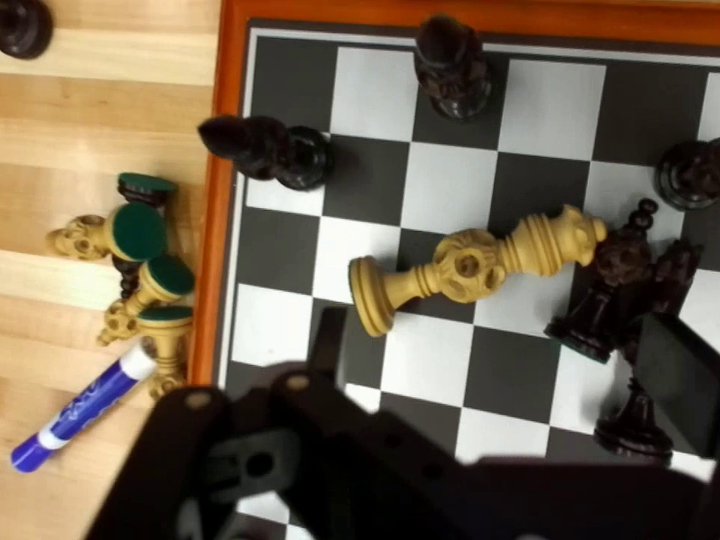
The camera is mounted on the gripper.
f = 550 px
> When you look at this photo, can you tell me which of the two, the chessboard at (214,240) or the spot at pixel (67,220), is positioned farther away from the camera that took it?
The spot at pixel (67,220)
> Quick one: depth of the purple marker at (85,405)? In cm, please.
About 31.1 cm
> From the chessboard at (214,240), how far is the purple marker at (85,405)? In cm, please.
About 12.0 cm
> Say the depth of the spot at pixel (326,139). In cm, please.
About 26.1 cm
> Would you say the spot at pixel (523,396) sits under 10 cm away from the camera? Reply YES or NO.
NO
